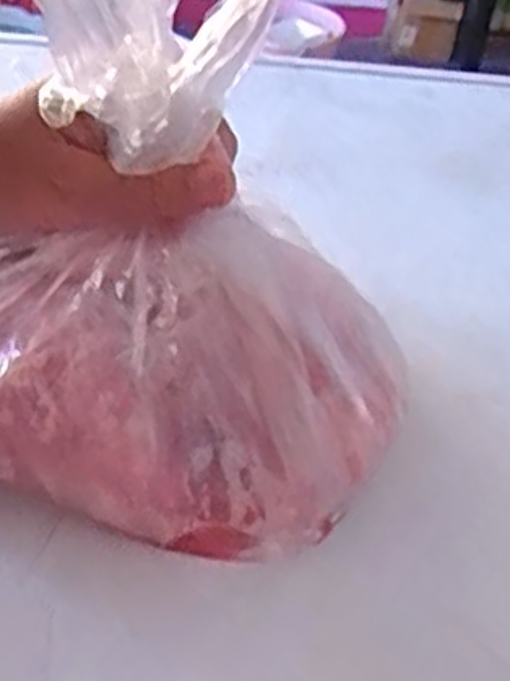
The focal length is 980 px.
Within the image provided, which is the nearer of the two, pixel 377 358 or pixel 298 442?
pixel 298 442

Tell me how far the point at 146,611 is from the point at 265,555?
4.2cm

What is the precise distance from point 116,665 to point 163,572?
37 millimetres

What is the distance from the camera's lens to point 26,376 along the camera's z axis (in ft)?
0.936

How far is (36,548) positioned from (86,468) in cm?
4.0

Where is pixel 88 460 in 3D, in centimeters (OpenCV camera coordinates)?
(-4.9, 3.5, 28.8)

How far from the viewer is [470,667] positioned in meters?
0.293

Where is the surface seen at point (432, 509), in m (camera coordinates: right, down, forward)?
(0.061, 0.058, 0.344)

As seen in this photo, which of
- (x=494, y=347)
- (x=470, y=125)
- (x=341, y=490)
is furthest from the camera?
(x=470, y=125)

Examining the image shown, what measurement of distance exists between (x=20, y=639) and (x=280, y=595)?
0.080 m

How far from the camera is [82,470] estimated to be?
0.291 meters

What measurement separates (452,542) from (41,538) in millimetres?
135

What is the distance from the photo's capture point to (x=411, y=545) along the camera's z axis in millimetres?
330

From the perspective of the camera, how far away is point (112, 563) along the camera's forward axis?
0.311 meters

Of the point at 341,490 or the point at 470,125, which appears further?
the point at 470,125

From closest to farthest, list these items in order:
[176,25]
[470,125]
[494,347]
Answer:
[176,25] → [494,347] → [470,125]

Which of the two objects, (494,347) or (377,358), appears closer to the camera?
(377,358)

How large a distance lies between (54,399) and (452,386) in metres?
0.188

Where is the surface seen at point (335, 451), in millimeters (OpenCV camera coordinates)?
(24, 34, 303)

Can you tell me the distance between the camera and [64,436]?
286mm

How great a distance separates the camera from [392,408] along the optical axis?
1.064ft

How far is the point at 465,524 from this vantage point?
1.107 feet

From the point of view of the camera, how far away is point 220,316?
0.288 meters
